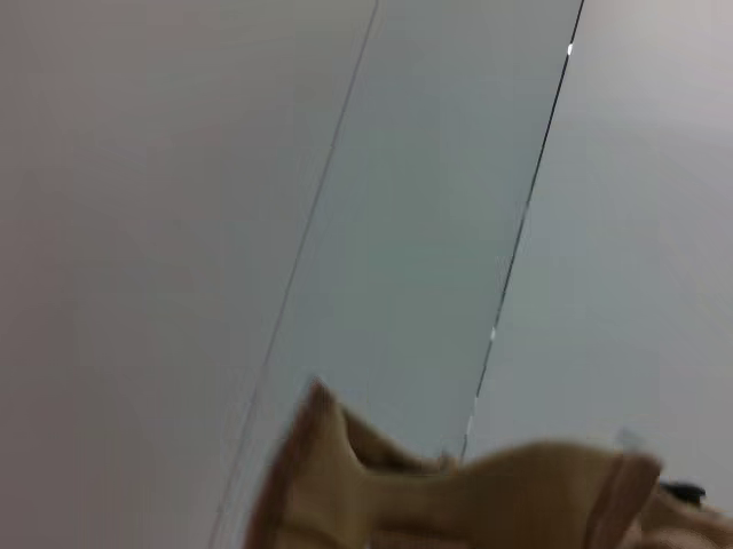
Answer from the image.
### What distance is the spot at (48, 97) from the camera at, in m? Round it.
approx. 0.47 meters

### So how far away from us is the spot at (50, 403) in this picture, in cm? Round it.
approx. 50 centimeters

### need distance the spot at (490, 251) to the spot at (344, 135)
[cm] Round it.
approx. 33 centimeters

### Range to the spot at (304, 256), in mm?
approx. 684 millimeters

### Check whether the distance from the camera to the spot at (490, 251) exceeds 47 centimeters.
yes

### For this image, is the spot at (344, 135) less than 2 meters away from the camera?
yes

